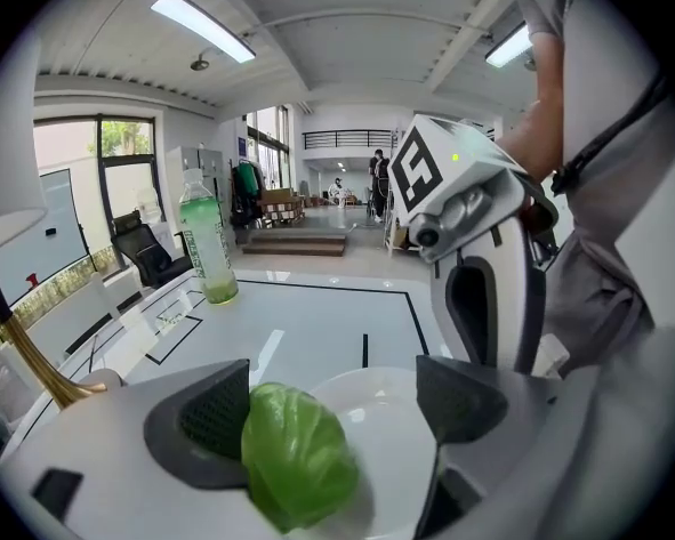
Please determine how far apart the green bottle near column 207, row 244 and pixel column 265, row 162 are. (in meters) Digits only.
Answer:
5.88
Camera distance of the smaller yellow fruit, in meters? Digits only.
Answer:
smaller yellow fruit not found
